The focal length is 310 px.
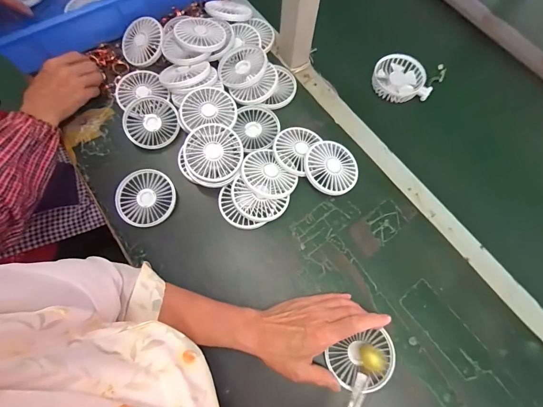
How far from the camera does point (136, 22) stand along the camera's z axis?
553mm

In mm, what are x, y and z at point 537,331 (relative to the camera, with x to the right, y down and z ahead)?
(358, 172, 413)

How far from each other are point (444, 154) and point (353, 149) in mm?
435

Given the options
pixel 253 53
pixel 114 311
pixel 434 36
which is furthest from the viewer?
pixel 434 36

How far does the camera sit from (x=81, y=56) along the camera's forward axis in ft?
1.650

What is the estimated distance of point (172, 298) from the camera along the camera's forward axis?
0.378m

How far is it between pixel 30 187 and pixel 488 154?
94.4cm

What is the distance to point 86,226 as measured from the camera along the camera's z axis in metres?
0.623

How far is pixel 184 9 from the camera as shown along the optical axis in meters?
0.592

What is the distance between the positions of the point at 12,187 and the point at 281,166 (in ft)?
1.249

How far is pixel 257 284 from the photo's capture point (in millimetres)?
450

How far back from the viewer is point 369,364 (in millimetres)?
328

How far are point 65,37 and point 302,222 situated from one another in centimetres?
52.5

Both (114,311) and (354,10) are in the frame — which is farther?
(354,10)

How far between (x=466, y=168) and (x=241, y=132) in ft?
2.029

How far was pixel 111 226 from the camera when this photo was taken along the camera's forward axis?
18.39 inches

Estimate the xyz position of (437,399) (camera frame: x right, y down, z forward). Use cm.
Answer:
(21.2, 25.1, 39.1)

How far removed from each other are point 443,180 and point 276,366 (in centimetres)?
69.8

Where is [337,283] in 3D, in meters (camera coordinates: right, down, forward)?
(0.094, 0.114, 0.436)

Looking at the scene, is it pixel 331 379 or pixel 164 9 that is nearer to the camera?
pixel 331 379

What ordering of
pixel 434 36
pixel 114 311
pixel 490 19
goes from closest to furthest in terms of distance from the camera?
pixel 114 311 < pixel 490 19 < pixel 434 36

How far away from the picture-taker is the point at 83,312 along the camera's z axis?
26.1cm
